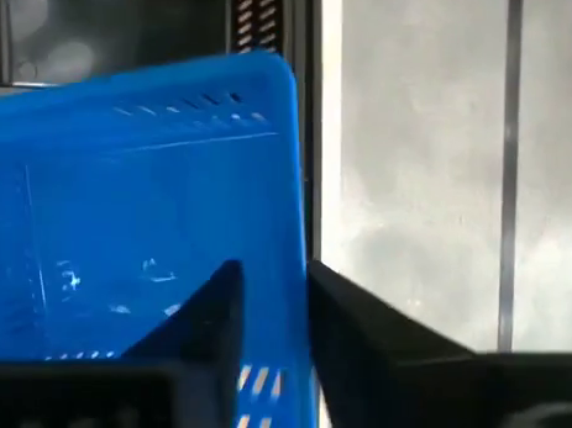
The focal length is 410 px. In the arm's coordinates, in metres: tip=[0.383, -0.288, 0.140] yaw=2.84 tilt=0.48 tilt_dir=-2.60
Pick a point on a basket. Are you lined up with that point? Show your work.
Basket: pixel (156, 212)
Spot straight below the gripper: (178, 237)
Error right in the picture ≈ -0.026 m
Error up in the picture ≈ 0.017 m
Picture right, in the arm's axes = (cos(yaw), sin(yaw)) = (cos(2.84), sin(2.84)) = (-0.955, 0.297)
Picture up, in the arm's axes = (-sin(yaw), cos(yaw)) = (-0.297, -0.955)
Move = error right × picture right + error up × picture up = -0.026 × (-0.955, 0.297) + 0.017 × (-0.297, -0.955) = (0.020, -0.024) m
Goal = tip + move = (0.383, -0.288) + (0.020, -0.024) = (0.403, -0.312) m
Length of the move = √(0.020² + (-0.024)²) = 0.031 m
Lined up (within 0.02 m)? 0.031 ≥ 0.02, so no
